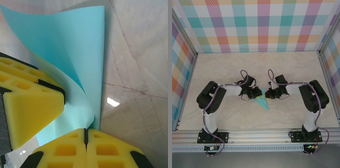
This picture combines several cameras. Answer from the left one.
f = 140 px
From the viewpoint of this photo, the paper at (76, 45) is 8.2 cm away.
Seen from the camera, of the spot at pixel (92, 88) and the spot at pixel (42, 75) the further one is the spot at pixel (42, 75).
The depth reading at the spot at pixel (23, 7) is 13.1 cm.
